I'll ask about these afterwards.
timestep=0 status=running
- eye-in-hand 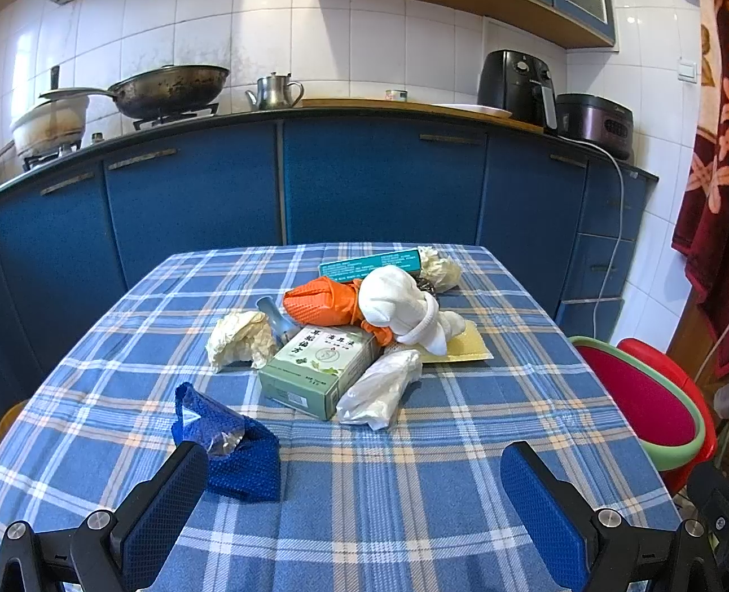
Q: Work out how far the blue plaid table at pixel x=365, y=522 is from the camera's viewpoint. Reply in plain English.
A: 16.0 centimeters.
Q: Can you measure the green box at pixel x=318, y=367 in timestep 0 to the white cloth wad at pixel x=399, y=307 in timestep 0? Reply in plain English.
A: About 7.2 centimeters apart.
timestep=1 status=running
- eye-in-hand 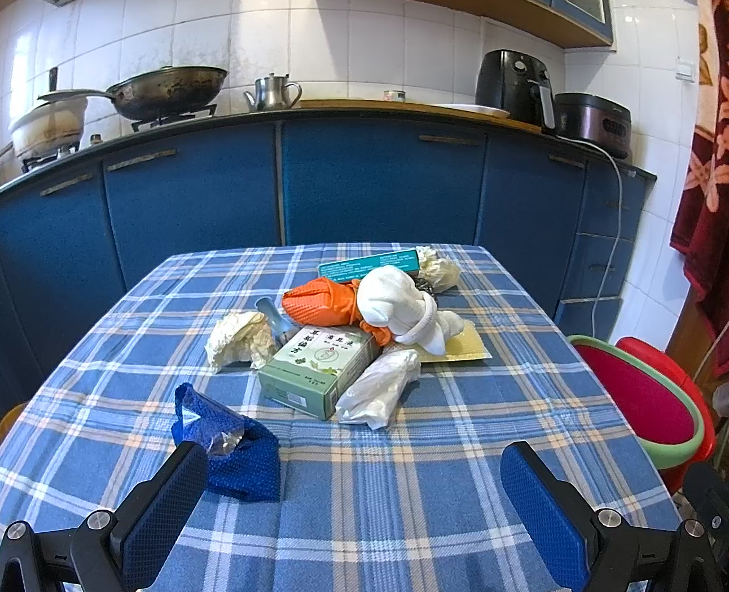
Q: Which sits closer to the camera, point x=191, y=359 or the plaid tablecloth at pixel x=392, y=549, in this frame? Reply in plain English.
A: Closer: the plaid tablecloth at pixel x=392, y=549
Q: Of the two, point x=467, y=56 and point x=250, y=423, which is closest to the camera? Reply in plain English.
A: Looks like point x=250, y=423.
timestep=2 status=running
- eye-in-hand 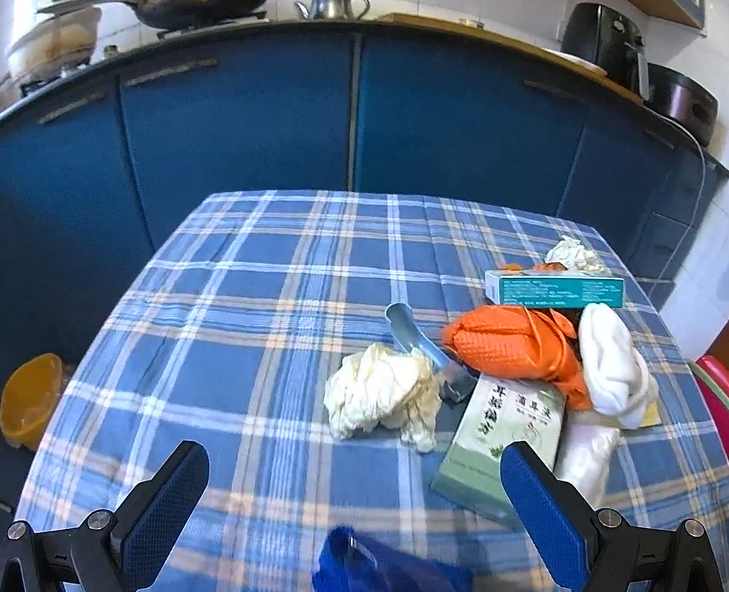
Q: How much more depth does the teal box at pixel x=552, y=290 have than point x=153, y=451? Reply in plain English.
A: 3.1 centimeters.
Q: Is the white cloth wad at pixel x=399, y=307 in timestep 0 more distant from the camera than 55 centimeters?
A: No
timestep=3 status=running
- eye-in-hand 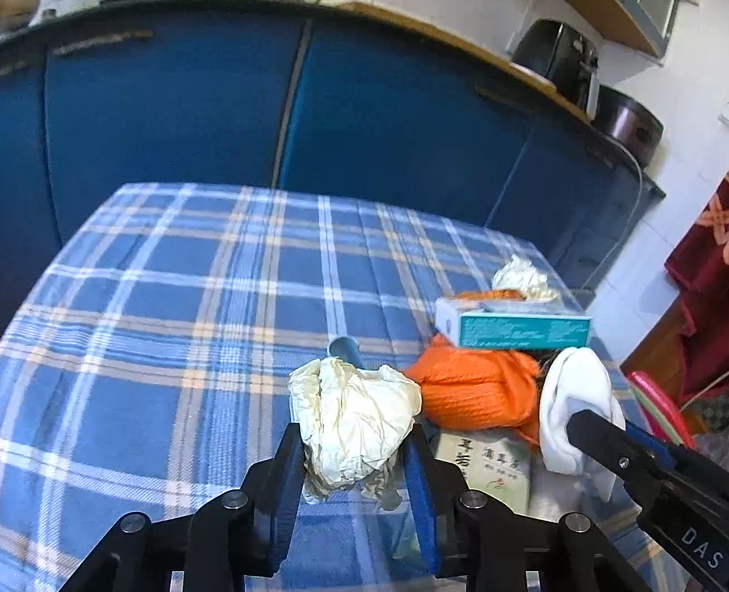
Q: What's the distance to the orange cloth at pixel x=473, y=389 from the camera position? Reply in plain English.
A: About 15.1 centimeters from the camera.
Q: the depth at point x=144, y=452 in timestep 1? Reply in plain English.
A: About 18.9 centimeters.
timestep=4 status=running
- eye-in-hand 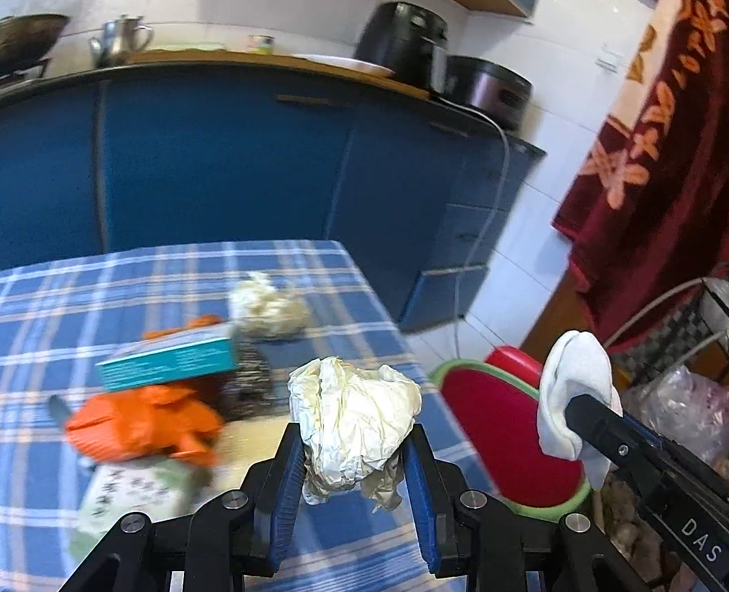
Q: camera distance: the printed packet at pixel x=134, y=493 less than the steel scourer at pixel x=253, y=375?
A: Yes
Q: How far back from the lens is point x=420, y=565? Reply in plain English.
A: Estimated at 17.0 centimeters.
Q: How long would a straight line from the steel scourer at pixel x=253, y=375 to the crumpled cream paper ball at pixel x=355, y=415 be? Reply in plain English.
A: About 14.4 centimeters apart.
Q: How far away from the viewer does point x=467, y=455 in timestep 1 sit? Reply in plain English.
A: It's about 20.3 centimeters away.
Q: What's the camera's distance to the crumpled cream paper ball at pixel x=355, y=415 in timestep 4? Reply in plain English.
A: Roughly 10.0 centimeters.
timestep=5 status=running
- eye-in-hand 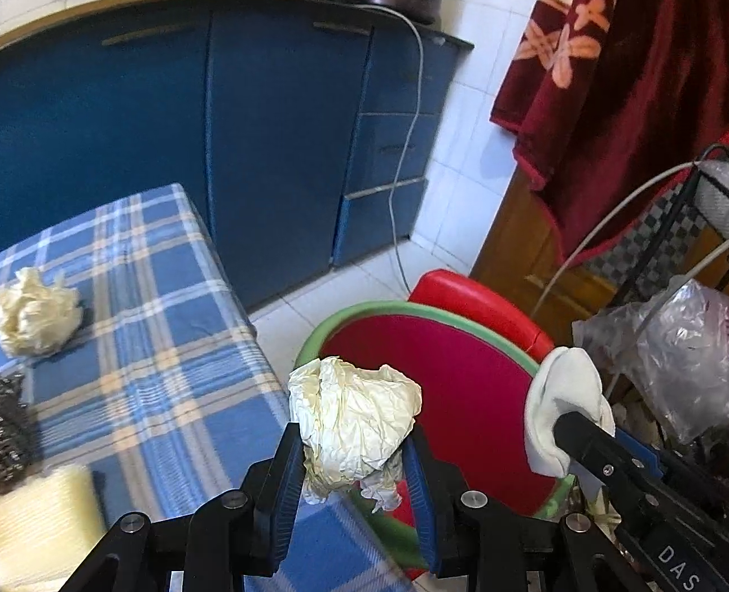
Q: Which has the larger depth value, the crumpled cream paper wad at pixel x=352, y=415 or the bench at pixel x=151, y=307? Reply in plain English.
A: That would be the bench.
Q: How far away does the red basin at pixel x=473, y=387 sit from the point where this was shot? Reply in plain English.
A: I'd say 37.3 centimeters.
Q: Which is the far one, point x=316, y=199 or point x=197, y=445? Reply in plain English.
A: That's point x=316, y=199.
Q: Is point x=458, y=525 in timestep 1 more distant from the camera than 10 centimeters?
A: Yes
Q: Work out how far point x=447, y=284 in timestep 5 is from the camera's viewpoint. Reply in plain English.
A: I'd say 40.3 centimeters.
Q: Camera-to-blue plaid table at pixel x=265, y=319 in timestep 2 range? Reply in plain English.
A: Somewhere near 24.8 centimeters.
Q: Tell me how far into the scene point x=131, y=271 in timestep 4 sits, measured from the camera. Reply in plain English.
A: 33.7 centimeters, roughly.
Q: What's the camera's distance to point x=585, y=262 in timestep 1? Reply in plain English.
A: I'd say 99.0 centimeters.
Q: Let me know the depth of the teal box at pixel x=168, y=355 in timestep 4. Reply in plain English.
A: The teal box at pixel x=168, y=355 in timestep 4 sits about 17.5 centimeters away.
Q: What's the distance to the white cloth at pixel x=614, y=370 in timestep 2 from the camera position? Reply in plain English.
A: Estimated at 13.7 centimeters.
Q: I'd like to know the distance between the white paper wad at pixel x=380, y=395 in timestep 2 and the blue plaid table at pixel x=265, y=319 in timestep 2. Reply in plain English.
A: Somewhere around 12.5 centimeters.
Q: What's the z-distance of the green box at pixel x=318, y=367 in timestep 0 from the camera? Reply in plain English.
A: Looks like 24.1 centimeters.
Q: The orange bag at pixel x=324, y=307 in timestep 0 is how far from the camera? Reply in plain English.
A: Roughly 27.6 centimeters.
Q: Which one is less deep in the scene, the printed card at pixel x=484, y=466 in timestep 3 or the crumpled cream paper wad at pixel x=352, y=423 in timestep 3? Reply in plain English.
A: Closer: the crumpled cream paper wad
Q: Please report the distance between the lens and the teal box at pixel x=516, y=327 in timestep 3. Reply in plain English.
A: Approximately 17.6 centimeters.
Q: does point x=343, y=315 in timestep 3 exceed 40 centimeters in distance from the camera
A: No
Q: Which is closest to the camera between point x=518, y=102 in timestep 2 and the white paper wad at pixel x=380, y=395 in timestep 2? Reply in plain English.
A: The white paper wad at pixel x=380, y=395 in timestep 2 is the nearer one.
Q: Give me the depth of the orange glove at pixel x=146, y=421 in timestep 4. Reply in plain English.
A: Looks like 15.2 centimeters.
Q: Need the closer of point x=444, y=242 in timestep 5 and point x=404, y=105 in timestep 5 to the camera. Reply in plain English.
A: The nearer one is point x=404, y=105 in timestep 5.
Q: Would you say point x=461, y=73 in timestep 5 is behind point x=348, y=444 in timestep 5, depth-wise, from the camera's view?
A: Yes
